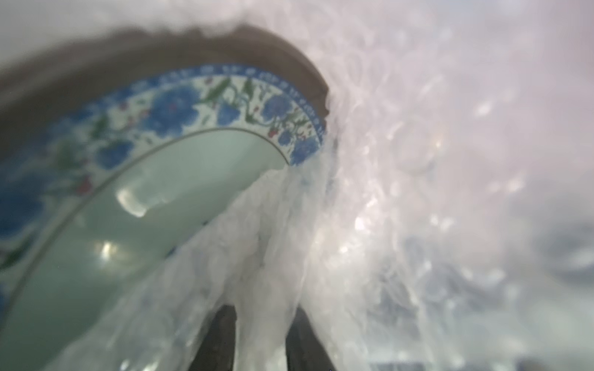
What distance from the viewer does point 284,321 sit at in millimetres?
100

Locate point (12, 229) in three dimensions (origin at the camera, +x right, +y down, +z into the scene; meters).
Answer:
(-0.052, 0.008, 0.040)

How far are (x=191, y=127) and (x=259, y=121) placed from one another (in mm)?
23

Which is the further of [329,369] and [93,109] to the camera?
[329,369]

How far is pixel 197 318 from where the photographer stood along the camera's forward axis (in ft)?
0.249

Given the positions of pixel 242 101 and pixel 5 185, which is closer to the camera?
pixel 5 185

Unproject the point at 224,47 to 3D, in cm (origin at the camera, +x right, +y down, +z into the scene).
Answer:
(-1.9, -3.3, 6.1)

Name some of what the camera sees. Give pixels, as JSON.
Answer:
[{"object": "dinner plate", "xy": [165, 170]}]

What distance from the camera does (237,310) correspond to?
9.1 cm

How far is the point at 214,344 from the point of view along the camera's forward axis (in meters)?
0.071

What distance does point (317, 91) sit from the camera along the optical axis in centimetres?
9.1

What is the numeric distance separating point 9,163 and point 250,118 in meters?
0.054

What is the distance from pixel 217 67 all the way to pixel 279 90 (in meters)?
0.023

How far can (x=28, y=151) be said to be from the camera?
0.039 metres

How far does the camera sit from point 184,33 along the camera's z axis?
0.177ft

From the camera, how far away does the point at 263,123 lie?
7.9 centimetres

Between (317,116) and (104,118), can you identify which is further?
(317,116)

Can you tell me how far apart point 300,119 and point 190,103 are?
0.041 metres
